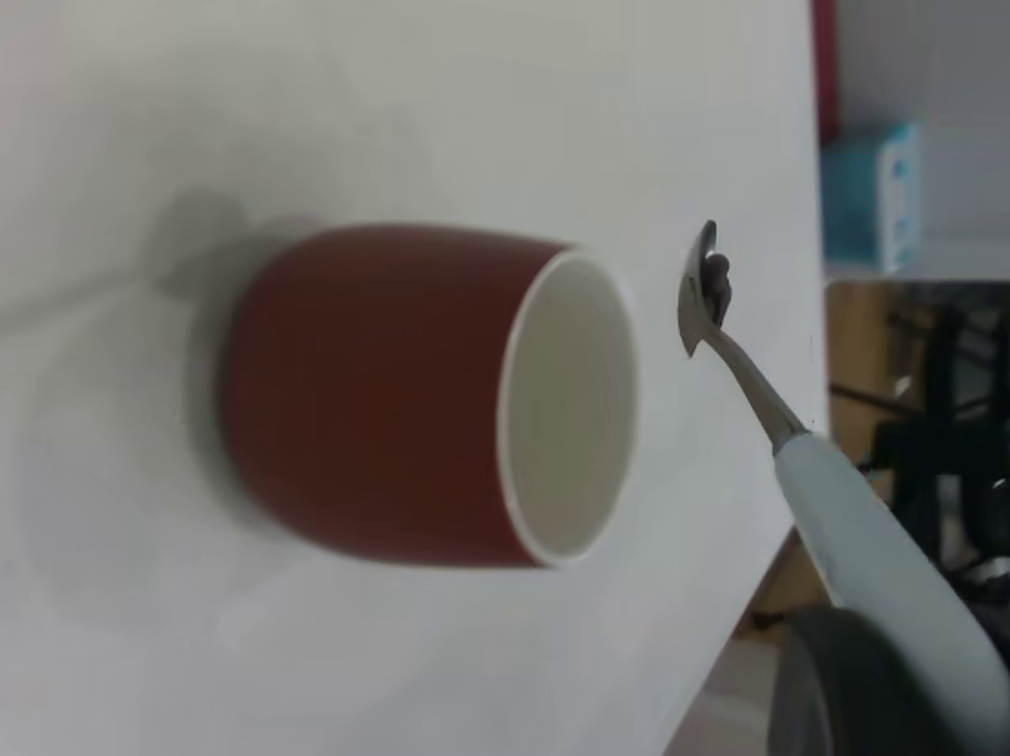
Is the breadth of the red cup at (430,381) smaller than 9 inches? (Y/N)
Y

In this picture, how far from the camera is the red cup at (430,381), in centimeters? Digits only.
25.0

